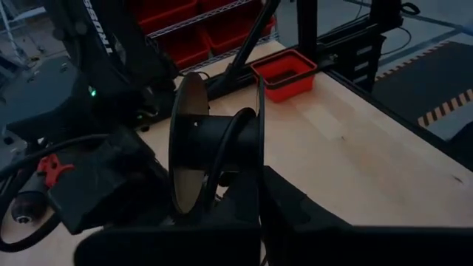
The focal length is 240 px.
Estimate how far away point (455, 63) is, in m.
1.599
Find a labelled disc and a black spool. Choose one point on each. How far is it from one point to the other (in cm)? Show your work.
Labelled disc: at (191, 104), depth ~ 12.9 cm
Black spool: at (216, 141), depth ~ 11.9 cm
Offset in the image plane ~ 2.4 cm
Depth offset = 12.9 - 11.9 = 1.0 cm
Total distance = sqrt(offset in the image plane**2 + depth offset**2) = sqrt(2.4**2 + 1.0**2) = 2.6 cm
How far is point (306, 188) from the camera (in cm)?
35.2
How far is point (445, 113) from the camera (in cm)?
131.8
